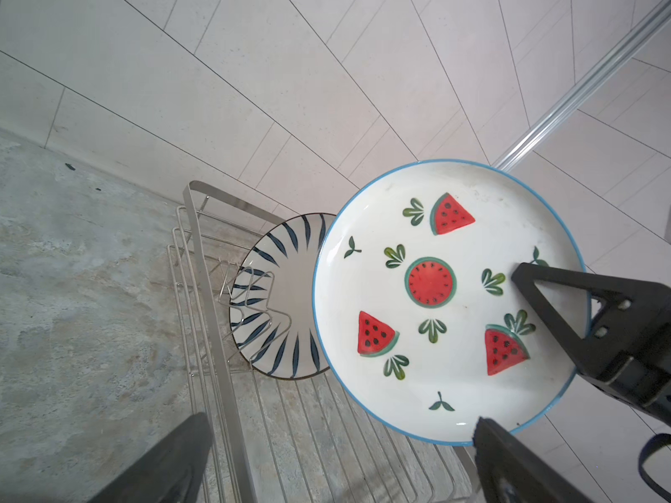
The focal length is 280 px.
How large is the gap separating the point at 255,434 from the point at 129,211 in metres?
0.32

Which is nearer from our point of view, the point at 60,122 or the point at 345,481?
the point at 345,481

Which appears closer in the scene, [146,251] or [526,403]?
[526,403]

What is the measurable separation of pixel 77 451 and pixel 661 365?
37.5 centimetres

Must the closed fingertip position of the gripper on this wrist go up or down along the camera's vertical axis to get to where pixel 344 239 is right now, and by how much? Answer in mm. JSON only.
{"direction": "up", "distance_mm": 65}

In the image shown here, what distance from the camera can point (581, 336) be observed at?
0.625 ft

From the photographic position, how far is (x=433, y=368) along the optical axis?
216mm

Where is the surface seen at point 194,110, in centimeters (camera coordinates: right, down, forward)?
(-21.2, -19.7, 43.9)

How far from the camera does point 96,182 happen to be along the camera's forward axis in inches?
15.44

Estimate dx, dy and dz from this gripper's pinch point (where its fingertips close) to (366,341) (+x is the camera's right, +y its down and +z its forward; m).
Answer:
(0.024, 0.014, 0.136)

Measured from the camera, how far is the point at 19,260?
26.3 centimetres

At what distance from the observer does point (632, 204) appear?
60.2cm

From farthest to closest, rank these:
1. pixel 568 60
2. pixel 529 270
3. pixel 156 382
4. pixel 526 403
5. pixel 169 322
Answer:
1. pixel 568 60
2. pixel 169 322
3. pixel 156 382
4. pixel 529 270
5. pixel 526 403

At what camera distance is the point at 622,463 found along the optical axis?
49.5 centimetres

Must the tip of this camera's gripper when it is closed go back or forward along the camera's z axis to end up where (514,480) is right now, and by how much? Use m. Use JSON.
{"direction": "back", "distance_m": 0.022}

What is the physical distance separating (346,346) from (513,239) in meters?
0.16

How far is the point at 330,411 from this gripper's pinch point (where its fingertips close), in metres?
0.34

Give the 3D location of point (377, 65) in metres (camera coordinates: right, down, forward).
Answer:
(0.072, -0.298, 0.500)

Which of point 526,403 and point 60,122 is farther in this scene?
point 60,122

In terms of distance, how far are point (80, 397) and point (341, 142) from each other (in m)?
0.51

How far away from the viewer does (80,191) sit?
0.36m

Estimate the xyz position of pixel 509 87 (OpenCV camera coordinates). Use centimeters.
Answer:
(38.9, -34.0, 63.8)

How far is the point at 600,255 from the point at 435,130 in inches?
17.70

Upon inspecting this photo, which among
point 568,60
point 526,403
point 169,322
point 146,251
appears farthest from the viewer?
point 568,60

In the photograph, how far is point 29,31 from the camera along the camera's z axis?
1.085 ft

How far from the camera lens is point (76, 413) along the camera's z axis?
0.21 m

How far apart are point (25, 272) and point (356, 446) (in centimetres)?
41.4
